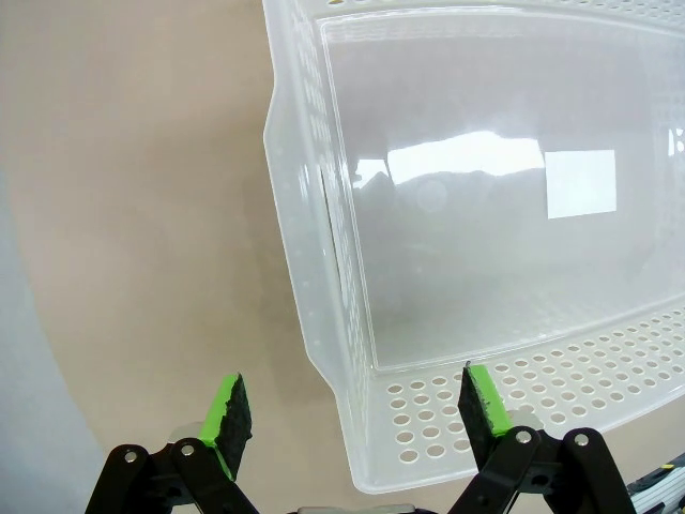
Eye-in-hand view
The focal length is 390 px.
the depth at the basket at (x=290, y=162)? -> 10.7 centimetres, roughly.
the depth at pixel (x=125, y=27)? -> Somewhere near 15.4 centimetres.
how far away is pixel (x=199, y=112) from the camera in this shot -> Approximately 17.0 centimetres.
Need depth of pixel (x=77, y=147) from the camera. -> Around 17.2 centimetres.
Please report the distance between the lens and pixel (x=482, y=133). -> Roughly 17.3 centimetres from the viewpoint.
